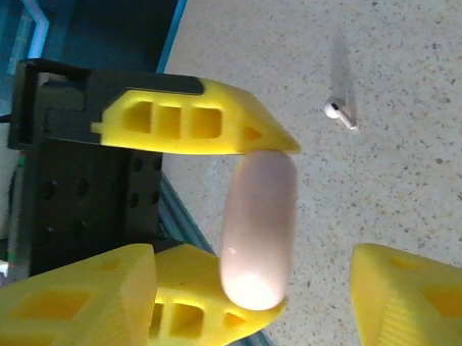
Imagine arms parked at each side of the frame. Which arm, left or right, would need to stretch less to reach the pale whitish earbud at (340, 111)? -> right
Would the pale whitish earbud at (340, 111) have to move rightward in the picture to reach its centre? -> no
